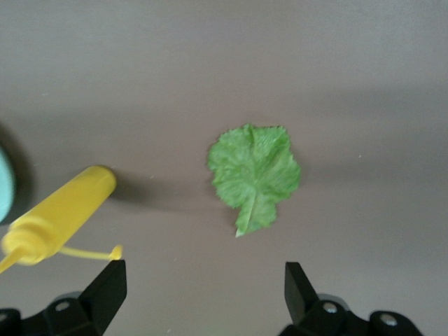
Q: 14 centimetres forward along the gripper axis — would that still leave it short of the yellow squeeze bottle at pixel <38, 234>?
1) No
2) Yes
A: 1)
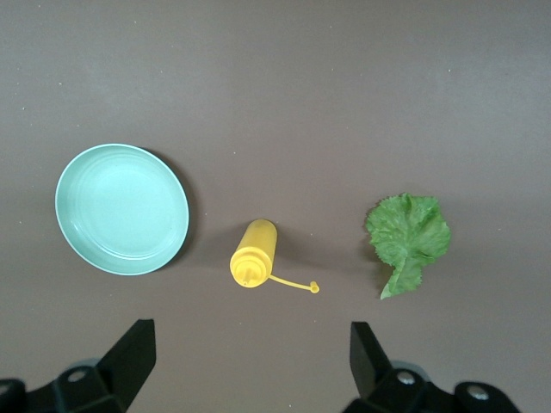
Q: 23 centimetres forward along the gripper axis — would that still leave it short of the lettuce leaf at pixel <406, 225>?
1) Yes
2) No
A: 1)
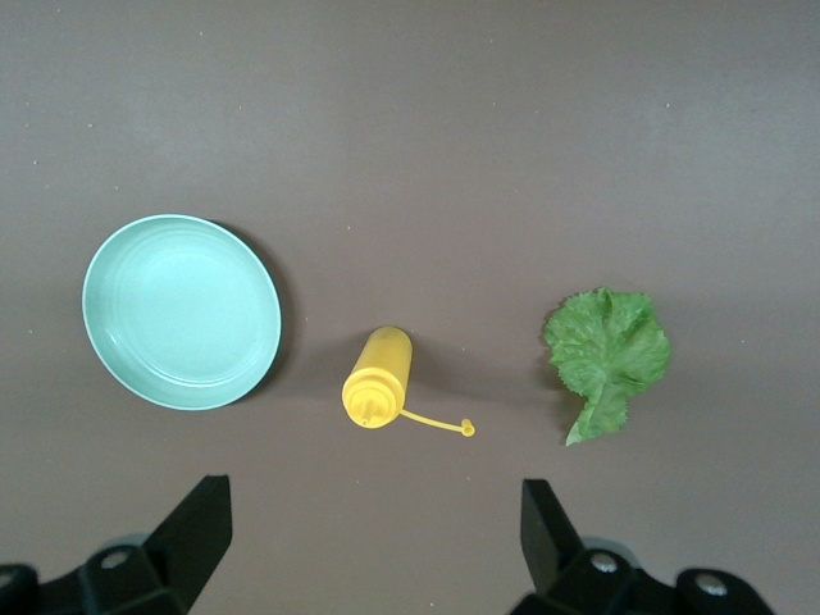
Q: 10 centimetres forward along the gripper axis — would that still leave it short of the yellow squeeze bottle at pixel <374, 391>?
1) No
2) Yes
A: 2)
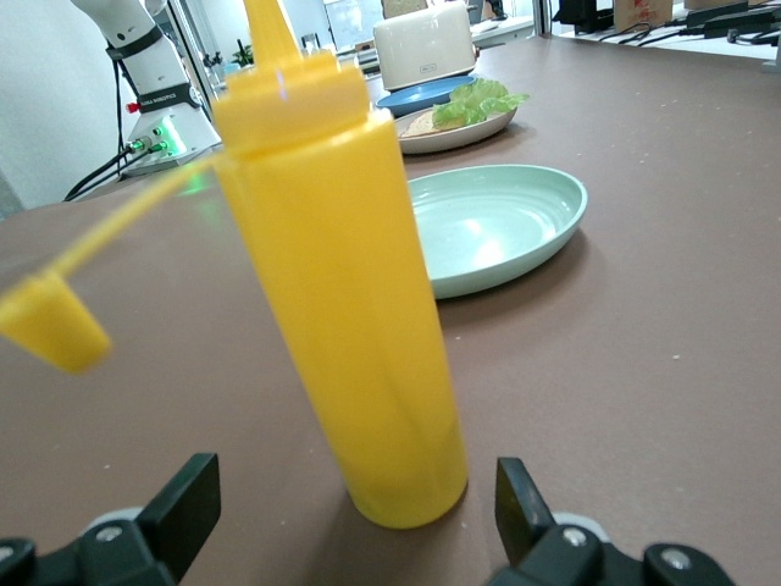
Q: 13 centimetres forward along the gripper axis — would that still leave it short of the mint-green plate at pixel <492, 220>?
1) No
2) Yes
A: 2)
